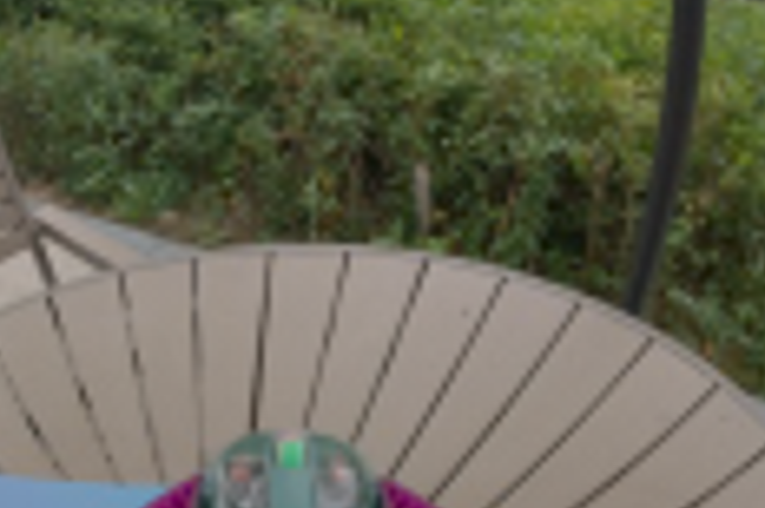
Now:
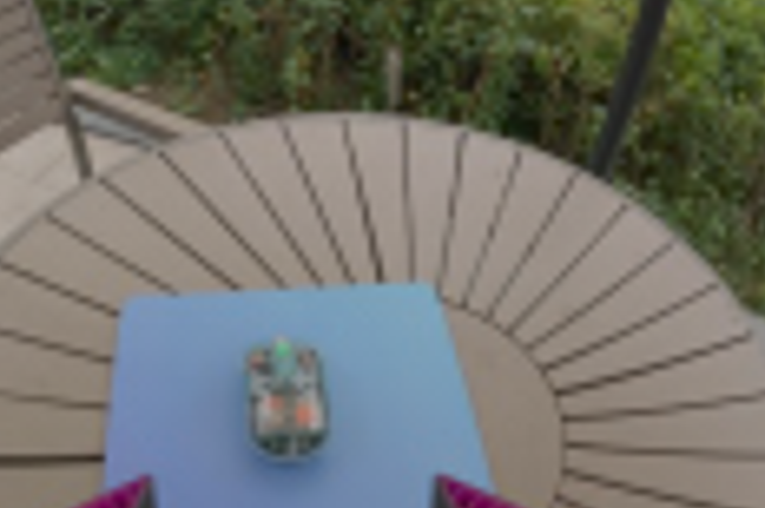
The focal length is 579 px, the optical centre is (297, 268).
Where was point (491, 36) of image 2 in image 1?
[521, 140]
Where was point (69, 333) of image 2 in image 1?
out of view
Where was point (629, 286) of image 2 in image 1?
[642, 465]
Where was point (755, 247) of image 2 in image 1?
out of view
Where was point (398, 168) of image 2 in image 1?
[326, 310]
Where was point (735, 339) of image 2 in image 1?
out of view
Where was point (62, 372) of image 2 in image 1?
out of view
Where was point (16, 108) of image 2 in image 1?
out of view
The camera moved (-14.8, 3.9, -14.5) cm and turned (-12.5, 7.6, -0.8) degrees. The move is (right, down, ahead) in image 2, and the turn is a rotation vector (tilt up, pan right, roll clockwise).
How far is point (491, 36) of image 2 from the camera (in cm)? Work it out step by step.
Match in image 1: (521, 140)
Lens distortion: too large to triangulate
Depth: about 151.5 cm
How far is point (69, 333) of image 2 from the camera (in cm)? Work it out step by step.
Match in image 1: out of view, so can't triangulate
Depth: about 44.4 cm
